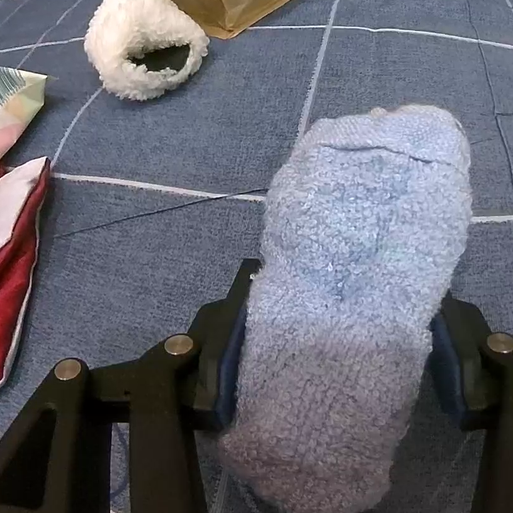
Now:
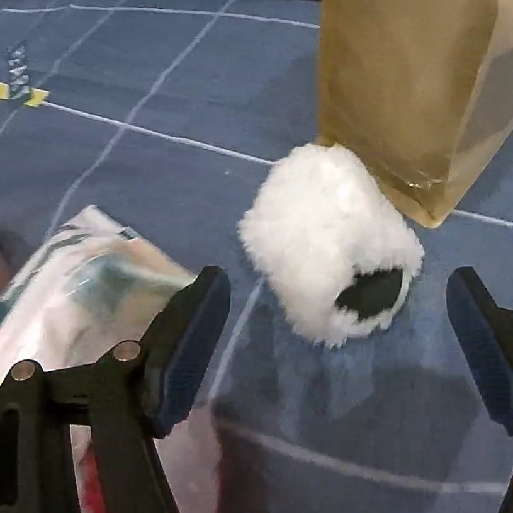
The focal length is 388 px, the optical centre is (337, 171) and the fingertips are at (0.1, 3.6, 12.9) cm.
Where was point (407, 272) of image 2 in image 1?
[193, 49]
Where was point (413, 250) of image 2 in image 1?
[194, 32]
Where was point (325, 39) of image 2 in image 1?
out of view
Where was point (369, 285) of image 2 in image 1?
[163, 58]
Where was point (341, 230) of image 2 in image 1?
[127, 5]
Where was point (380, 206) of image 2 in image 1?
[163, 3]
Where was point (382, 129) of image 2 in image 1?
out of view
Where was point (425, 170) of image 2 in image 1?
out of view
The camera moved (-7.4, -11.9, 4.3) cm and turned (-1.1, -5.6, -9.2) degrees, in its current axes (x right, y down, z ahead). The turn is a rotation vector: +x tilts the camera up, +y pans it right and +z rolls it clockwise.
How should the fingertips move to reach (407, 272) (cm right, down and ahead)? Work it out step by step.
Same point in image 1: (193, 49)
Lens distortion: too large to triangulate
Depth by eye ≈ 15.1 cm
Right of the camera ≈ 2.8 cm
Down from the camera ≈ 4.1 cm
Offset = (right, down, depth) − fingertips = (2.8, 4.1, 15.1) − (0.1, 3.6, 12.9) = (2.7, 0.5, 2.2) cm
Between the fingers? no
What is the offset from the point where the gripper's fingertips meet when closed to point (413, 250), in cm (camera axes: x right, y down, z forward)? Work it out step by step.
Same point in image 1: (194, 32)
Lens distortion: too large to triangulate
Depth by eye ≈ 15.0 cm
Right of the camera ≈ 3.0 cm
Down from the camera ≈ 3.2 cm
Offset = (right, down, depth) − fingertips = (3.0, 3.2, 15.0) − (0.1, 3.6, 12.9) = (2.9, -0.4, 2.1) cm
Between the fingers? no
